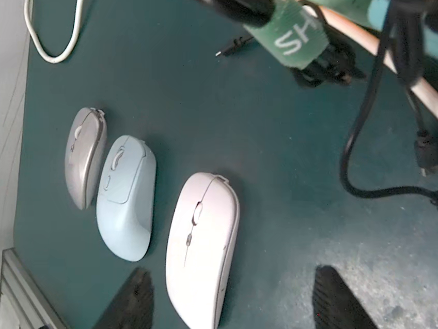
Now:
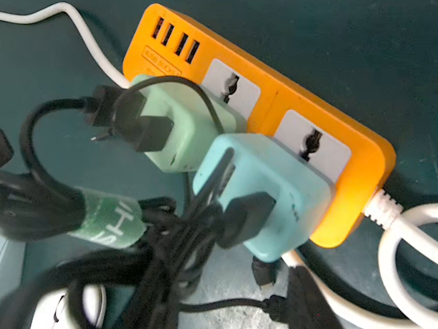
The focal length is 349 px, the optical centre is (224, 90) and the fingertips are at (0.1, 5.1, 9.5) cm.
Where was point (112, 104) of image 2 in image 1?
out of view
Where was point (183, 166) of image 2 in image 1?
[352, 0]
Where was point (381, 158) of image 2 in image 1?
out of view
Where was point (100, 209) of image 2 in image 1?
[287, 9]
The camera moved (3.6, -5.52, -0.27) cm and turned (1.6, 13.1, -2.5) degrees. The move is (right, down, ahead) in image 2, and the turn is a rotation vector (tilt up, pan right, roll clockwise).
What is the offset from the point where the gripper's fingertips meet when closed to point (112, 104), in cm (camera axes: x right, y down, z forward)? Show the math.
In image 1: out of view, so can't triangulate
Depth ≈ 13.5 cm
Right of the camera = (x - centre x) × depth / focal length = (112 - 224) × 13.5 / 349 = -4.3 cm
Down from the camera = (y - centre y) × depth / focal length = (104 - 90) × 13.5 / 349 = 0.5 cm
From the fingertips = (right, down, depth) - fingertips = (-4.3, 0.5, 13.5) - (0.1, 5.1, 9.5) = (-4.4, -4.6, 4.0) cm
Between the fingers? no
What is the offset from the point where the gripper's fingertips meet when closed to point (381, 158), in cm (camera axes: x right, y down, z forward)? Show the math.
In image 1: out of view, so can't triangulate
Depth ≈ 14.5 cm
Right of the camera ≈ 6.5 cm
Down from the camera ≈ 2.6 cm
From the fingertips = (right, down, depth) - fingertips = (6.5, 2.6, 14.5) - (0.1, 5.1, 9.5) = (6.4, -2.5, 5.0) cm
Between the fingers? no
